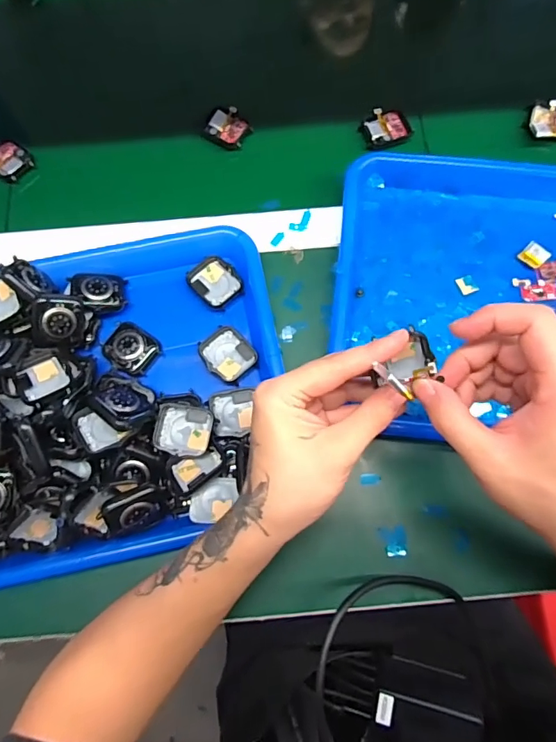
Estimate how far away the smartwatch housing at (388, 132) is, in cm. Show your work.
Opposite edges: (358, 130), (412, 130)
Physical size ≈ 5.4 cm
Size in pixels = 412 - 358 = 54 px
Focal length ≈ 460 px
Depth = focal length × physical size / size in pixels = 460 × 5.4 / 54 = 46.0 cm
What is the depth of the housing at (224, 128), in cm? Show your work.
Opposite edges: (209, 114), (244, 139)
Physical size ≈ 4.3 cm
Size in pixels = √((244 - 209)² + (139 - 114)²) = 43 px
Depth = focal length × physical size / size in pixels = 460 × 4.3 / 43 = 46.0 cm
